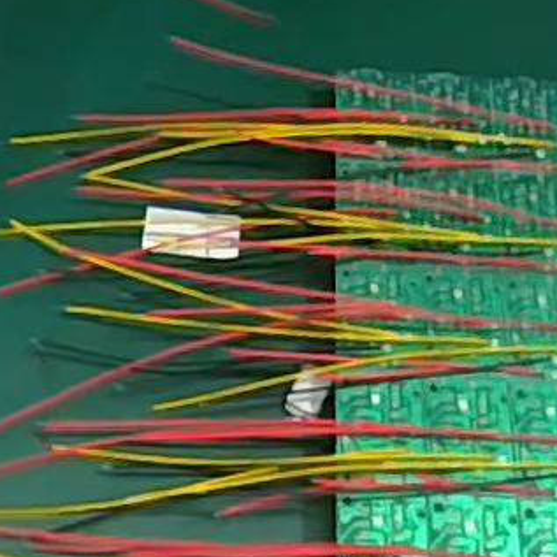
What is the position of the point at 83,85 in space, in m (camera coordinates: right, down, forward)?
(-0.067, -0.066, 0.354)

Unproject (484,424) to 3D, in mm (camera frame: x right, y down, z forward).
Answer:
(59, 42, 309)

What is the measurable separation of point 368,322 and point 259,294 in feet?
0.11

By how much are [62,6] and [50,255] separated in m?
0.10

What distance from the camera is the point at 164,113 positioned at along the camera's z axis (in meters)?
0.34

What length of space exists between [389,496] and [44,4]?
0.21m

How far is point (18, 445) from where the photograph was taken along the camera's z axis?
0.30 metres

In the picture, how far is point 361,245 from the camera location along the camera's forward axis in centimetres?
32.6

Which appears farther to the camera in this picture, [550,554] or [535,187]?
[535,187]

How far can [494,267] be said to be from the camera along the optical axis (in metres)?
0.33

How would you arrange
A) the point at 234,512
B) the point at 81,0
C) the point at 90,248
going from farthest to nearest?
the point at 81,0, the point at 90,248, the point at 234,512

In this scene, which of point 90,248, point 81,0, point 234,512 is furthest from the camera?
point 81,0

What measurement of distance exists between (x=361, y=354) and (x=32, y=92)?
14.3cm

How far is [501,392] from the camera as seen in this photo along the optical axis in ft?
1.03

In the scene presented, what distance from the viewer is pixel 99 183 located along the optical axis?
0.33m

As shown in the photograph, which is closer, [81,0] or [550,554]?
[550,554]

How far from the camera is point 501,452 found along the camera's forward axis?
0.31 meters

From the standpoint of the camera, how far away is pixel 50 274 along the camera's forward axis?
319mm

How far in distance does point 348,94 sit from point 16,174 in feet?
0.37

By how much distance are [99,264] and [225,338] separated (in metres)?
0.05

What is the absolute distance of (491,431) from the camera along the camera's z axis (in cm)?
30.9

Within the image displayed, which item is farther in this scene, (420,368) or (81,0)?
(81,0)

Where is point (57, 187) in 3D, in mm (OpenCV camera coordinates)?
(-72, -30, 333)
